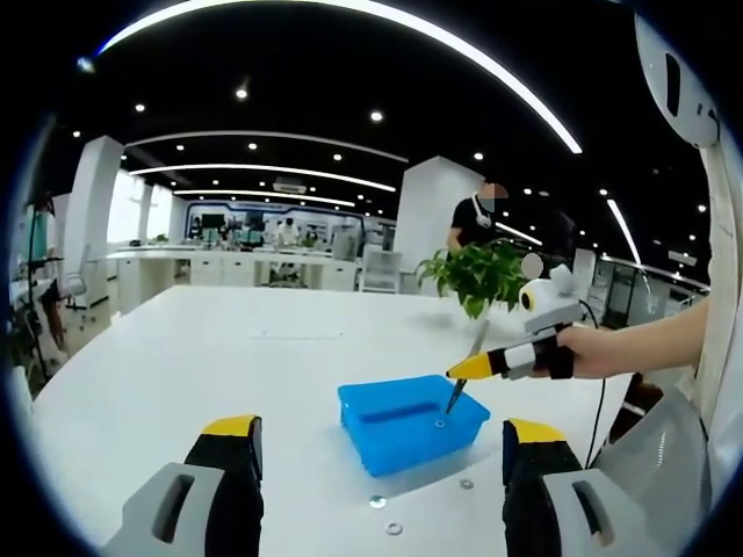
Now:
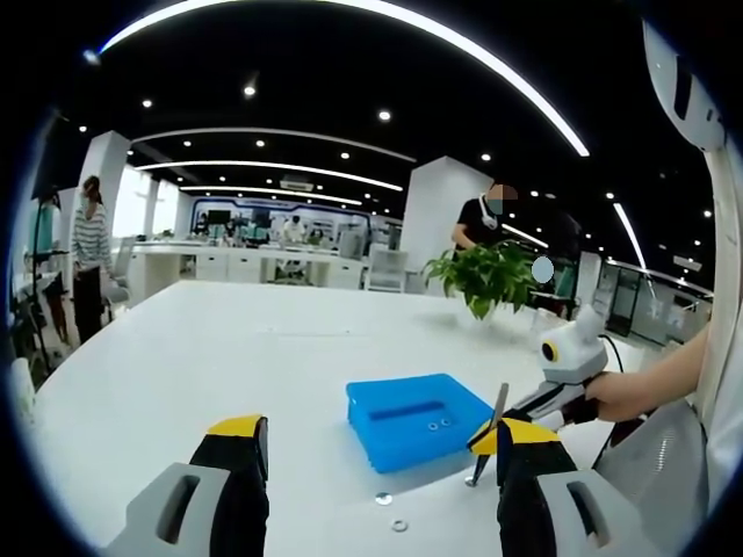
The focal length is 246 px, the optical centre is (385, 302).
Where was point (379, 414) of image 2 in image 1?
[372, 417]
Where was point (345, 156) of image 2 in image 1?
[337, 157]
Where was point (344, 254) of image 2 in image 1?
[338, 256]
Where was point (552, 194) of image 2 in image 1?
[545, 192]
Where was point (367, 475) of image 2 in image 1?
[361, 478]
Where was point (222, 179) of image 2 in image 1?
[215, 182]
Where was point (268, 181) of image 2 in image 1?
[261, 184]
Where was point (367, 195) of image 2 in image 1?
[360, 196]
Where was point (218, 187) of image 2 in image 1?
[212, 191]
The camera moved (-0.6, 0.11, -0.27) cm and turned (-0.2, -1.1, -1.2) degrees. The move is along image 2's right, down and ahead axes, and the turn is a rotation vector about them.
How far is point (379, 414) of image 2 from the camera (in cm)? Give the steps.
In image 1: (372, 417)
Lens distortion: too large to triangulate
Estimated depth ≈ 31.7 cm
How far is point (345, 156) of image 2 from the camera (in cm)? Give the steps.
In image 1: (337, 157)
Lens distortion: too large to triangulate
Estimated depth ≈ 395.9 cm
